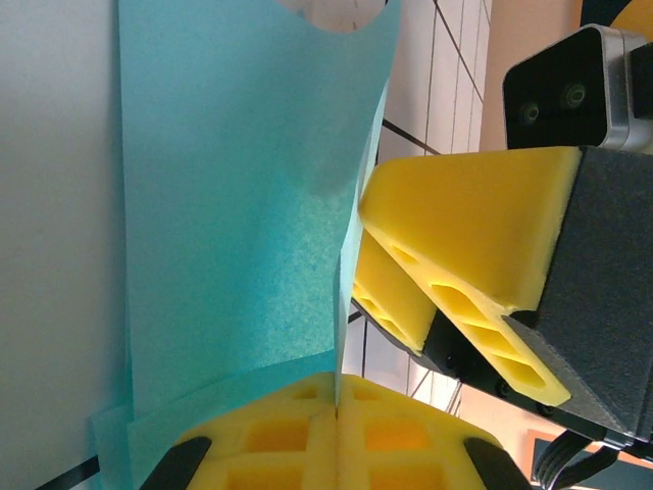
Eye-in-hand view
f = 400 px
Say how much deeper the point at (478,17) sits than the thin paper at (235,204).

about 32.8 cm

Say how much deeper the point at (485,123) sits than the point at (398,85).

about 34.8 cm

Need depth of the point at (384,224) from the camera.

about 8.3 cm

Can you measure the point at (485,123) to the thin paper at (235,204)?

about 55.4 cm

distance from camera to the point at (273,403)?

about 7.5 cm

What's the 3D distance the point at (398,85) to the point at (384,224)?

about 17.3 cm

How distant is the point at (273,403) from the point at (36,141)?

about 6.2 cm

